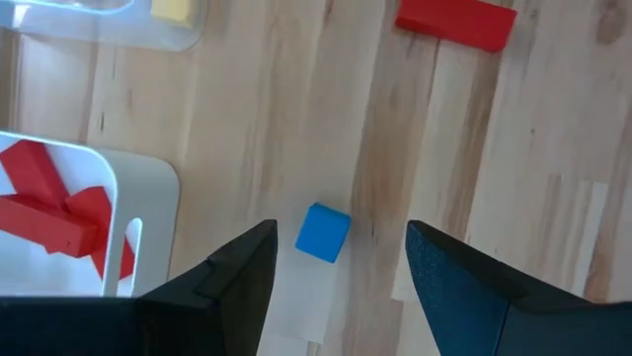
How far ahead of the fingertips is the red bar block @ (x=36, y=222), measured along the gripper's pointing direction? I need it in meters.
Approximately 0.115 meters.
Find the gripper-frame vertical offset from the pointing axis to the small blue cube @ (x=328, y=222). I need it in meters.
You'd move 0.046 meters down.
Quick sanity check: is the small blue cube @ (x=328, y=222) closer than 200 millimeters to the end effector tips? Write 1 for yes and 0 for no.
1
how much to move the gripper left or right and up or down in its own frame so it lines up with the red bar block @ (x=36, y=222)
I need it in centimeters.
Go 22.2 centimeters left and 5.4 centimeters down.
